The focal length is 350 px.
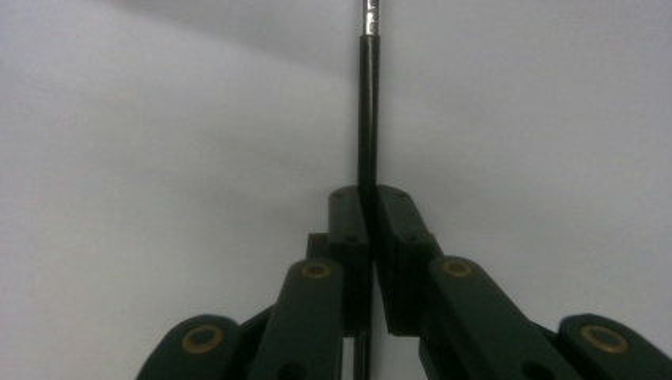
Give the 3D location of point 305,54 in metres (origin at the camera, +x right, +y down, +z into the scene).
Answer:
(-0.009, -0.042, 0.107)

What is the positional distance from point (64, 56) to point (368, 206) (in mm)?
109

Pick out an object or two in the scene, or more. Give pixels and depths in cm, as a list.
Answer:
- metal ferrule [371, 19]: 10.1 cm

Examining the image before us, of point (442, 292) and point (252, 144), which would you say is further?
point (252, 144)

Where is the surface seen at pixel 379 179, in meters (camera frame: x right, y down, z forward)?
(0.014, -0.003, 0.112)

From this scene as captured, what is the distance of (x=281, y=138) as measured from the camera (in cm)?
11.2

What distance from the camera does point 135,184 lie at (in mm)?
117

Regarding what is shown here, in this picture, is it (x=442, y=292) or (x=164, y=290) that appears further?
(x=164, y=290)

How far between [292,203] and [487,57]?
7.6 centimetres

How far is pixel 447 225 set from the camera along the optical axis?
115 mm

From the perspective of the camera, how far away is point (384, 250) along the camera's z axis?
8.1cm

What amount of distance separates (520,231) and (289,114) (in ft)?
0.281

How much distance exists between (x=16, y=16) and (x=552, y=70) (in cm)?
16.8

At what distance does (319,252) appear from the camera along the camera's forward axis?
82 mm

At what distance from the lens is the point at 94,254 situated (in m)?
0.123

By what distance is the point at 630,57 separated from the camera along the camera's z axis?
103 millimetres

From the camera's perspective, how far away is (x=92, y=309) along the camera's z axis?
0.417ft
